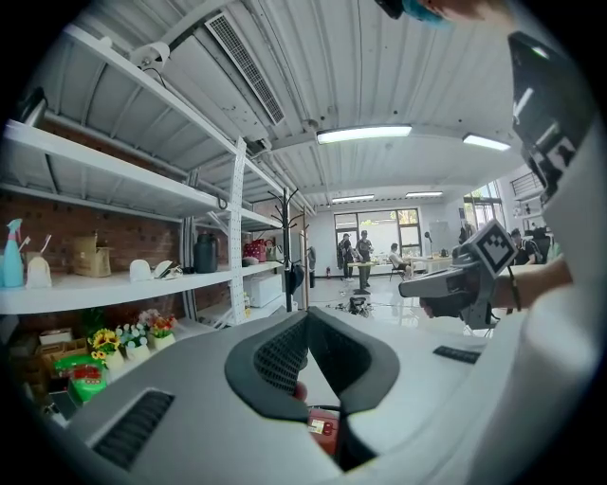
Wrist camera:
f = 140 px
Of the spot at pixel [336, 216] and the spot at pixel [275, 223], nearest the camera position is the spot at pixel [275, 223].
From the viewpoint of this photo, the spot at pixel [329, 115] is 4.9 feet away.
In this image, the depth of the spot at pixel [297, 240] is roughly 8.2 feet.
